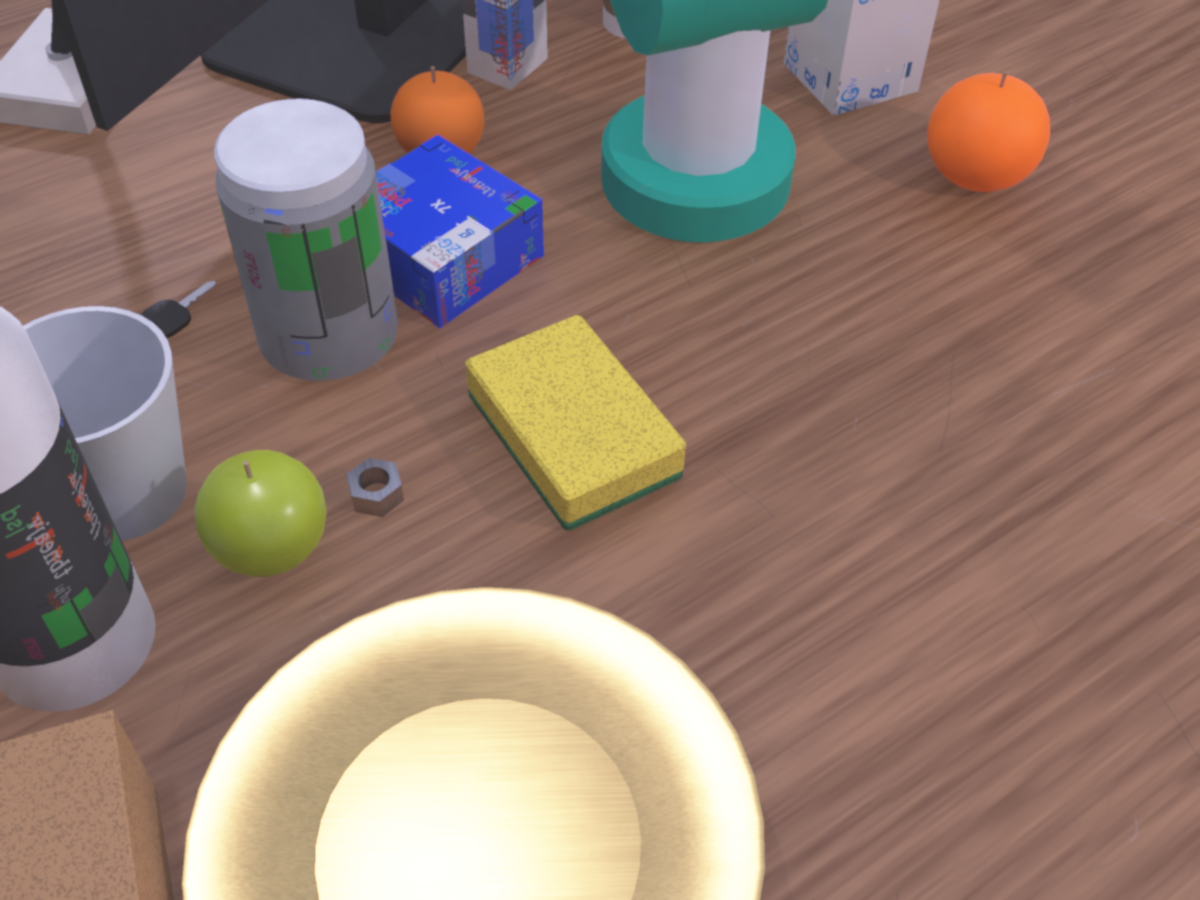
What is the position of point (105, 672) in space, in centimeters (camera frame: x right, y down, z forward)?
(-22.3, 10.0, 59.2)

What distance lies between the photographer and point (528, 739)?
1.927 feet

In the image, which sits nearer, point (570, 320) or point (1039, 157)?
point (570, 320)

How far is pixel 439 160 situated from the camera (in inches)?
30.94

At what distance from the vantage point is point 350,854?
55.2 cm

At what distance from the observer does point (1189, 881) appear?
21.78 inches

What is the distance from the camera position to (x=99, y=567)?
557 mm

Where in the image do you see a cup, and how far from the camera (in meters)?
(104, 391), 0.668 meters

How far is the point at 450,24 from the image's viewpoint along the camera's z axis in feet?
3.091

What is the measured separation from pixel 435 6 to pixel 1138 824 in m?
0.715

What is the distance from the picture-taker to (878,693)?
1.998ft

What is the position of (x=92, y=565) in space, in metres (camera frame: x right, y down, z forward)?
(-0.213, 0.049, 0.551)

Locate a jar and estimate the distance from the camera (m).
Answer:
(307, 237), 0.646 m

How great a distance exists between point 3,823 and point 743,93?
535 mm

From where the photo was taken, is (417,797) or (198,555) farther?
(198,555)

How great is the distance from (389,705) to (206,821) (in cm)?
9.2

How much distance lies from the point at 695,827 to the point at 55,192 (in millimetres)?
575

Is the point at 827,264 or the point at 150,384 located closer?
the point at 150,384

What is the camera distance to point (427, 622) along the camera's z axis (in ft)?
2.007
